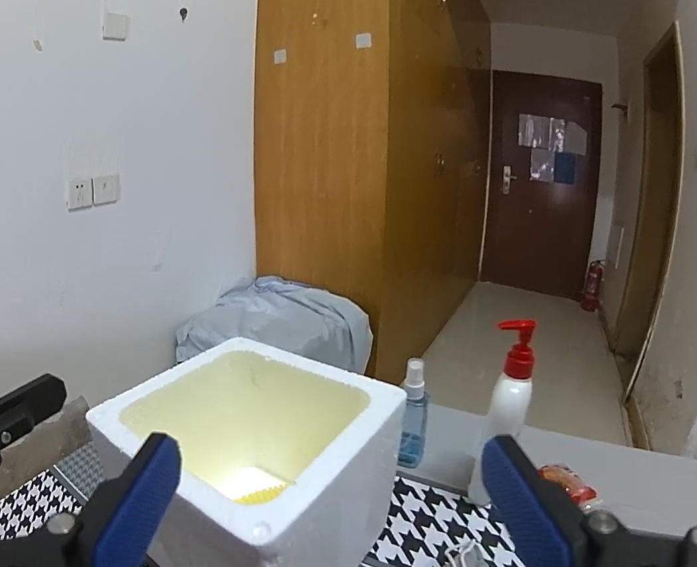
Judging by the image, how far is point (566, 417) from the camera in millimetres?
1743

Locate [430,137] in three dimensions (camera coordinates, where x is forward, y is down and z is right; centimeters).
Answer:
(181.1, -69.1, 38.6)

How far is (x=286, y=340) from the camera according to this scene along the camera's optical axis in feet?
4.25

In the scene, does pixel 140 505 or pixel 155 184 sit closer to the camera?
pixel 140 505

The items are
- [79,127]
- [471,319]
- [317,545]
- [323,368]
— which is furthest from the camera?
[471,319]

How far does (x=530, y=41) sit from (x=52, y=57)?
376.0 centimetres

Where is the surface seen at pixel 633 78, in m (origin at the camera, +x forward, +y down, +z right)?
(2.248, -1.635, 2.176)

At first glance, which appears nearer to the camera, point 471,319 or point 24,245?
point 24,245

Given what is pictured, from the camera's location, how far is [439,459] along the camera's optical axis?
445 mm

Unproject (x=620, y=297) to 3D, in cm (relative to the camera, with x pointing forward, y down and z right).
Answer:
(244.1, 5.1, 195.0)

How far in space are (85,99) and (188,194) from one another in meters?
0.54

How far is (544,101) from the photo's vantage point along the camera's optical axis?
315.7cm

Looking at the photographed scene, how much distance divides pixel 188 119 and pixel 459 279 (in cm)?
227.1

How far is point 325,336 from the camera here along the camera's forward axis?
1.37 metres

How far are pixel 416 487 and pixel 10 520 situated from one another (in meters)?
0.47

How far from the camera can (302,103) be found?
147.5cm

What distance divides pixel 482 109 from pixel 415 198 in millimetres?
1899

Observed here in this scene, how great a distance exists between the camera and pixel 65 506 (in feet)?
1.03

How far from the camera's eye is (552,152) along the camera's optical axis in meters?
3.25

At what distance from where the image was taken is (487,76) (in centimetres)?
312.8

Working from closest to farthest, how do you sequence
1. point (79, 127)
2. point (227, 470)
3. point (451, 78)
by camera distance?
point (227, 470) → point (79, 127) → point (451, 78)

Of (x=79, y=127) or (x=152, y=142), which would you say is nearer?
(x=79, y=127)

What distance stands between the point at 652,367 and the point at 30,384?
2.17 metres
